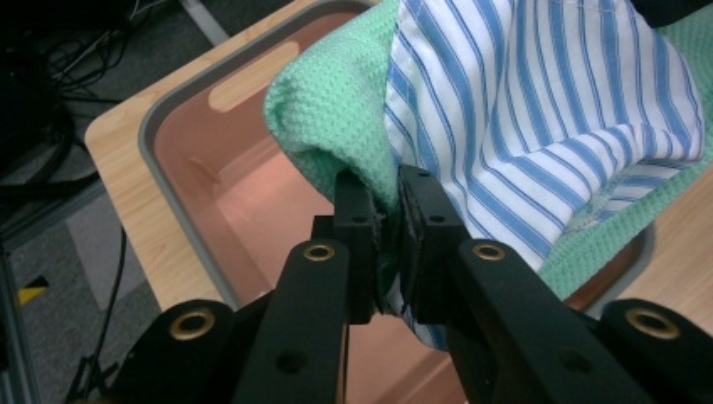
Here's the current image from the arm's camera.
> is the camera less than 7 inches away from the green cloth at column 332, row 118
Reply YES or NO.
YES
> Ranking the striped cloth at column 540, row 110 and the spot at pixel column 47, row 162 by distance from the camera, which comes out farther?
The spot at pixel column 47, row 162
> What is the true 3D distance from the striped cloth at column 540, row 110 to the green cloth at column 332, row 118? Don't use digits.
Three inches
> Range to the spot at pixel column 52, row 59? Don't use digits.
Fifty-eight inches
> If you measured straight from the spot at pixel column 56, row 142 to the spot at pixel column 47, row 162 with a ruler, what would you get? Don't use digits.
Four inches
